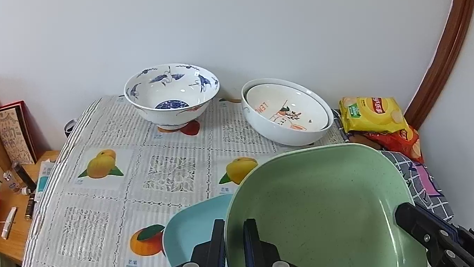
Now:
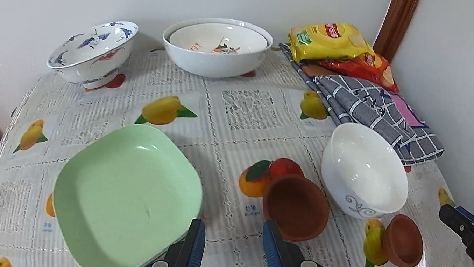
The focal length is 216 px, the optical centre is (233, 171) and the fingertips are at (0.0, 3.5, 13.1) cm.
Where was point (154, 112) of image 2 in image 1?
[236, 172]
